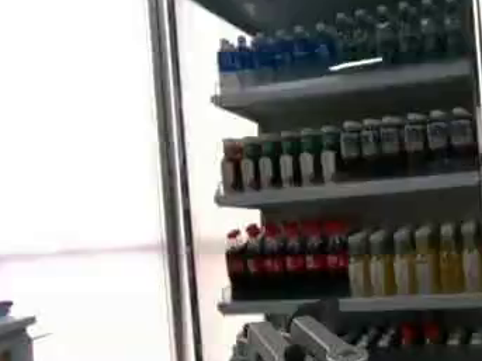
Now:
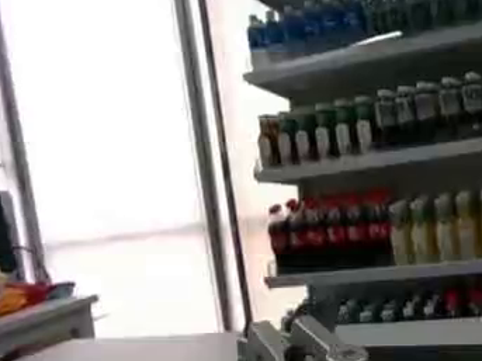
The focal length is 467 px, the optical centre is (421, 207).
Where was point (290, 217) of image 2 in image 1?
[249, 242]
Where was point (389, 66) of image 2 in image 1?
[357, 99]
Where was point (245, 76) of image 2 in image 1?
[212, 99]
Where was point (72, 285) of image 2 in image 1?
[9, 305]
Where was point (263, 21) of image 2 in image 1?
[234, 46]
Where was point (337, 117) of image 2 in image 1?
[303, 145]
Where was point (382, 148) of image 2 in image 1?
[345, 179]
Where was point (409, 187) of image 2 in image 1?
[369, 219]
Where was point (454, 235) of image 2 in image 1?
[412, 269]
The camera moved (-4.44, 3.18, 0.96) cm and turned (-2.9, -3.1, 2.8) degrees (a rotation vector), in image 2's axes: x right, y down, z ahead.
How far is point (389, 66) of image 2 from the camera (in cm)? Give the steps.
Match in image 1: (357, 99)
Lens distortion: small
Without the rotation = (357, 99) rotated by (2.9, 3.1, -2.8) degrees = (376, 77)
Parallax in x = 376 - 389 = -13 px
Pixels from centre = 376 - 421 = -45 px
Depth = (focal length * move right - pixels from centre * move ahead) / parallax = (467 * (-4.44) - (-45) * 0.96) / (-13) = (-2073.48 - (-43.2)) / (-13) = -2030.28 / (-13) = 156.2 cm
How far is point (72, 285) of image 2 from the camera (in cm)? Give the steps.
Match in image 1: (9, 305)
Lens distortion: too large to triangulate
Depth: about 140.9 cm
